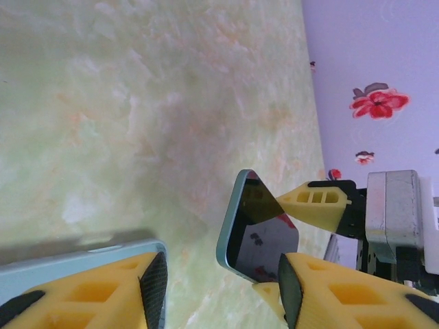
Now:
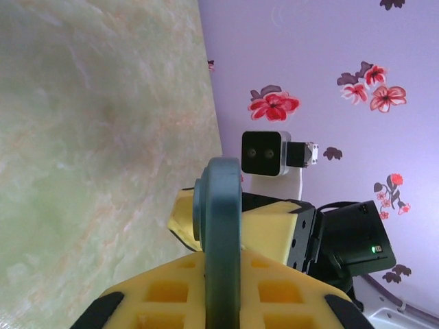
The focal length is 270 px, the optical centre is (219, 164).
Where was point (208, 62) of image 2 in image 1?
[310, 63]
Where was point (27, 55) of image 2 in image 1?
[215, 102]
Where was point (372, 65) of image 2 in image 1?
out of view
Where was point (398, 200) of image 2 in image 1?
out of view
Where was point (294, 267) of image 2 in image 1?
moved
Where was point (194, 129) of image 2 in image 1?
[303, 133]
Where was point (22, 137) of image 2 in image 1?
[216, 164]
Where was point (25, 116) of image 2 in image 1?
[216, 148]
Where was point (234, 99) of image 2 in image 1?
[336, 98]
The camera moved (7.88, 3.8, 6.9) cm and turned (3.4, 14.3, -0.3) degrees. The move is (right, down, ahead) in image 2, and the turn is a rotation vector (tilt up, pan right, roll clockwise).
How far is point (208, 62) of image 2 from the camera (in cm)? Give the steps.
In image 1: (310, 63)
Lens distortion: small
Without the rotation = (310, 63) rotated by (-3.4, -14.3, 0.3) degrees = (239, 86)
Disparity in x = 239 - 208 = 31 px
Pixels from centre = 239 - 219 = 20 px
Depth = (focal length · move right - pixels from centre · move ahead) / disparity = (270 · 7.88 - 20 · 6.9) / 31 = (2127.6 - 138) / 31 = 1989.6 / 31 = 64.2 cm
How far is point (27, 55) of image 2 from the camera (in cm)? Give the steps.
In image 1: (215, 102)
Lens distortion: small
Without the rotation = (215, 102) rotated by (-3.4, -14.3, 0.3) degrees = (147, 117)
Disparity in x = 147 - 27 = 120 px
Pixels from centre = 147 - 219 = -72 px
Depth = (focal length · move right - pixels from centre · move ahead) / disparity = (270 · 7.88 - (-72) · 6.9) / 120 = (2127.6 - (-496.8)) / 120 = 2624.4 / 120 = 21.9 cm
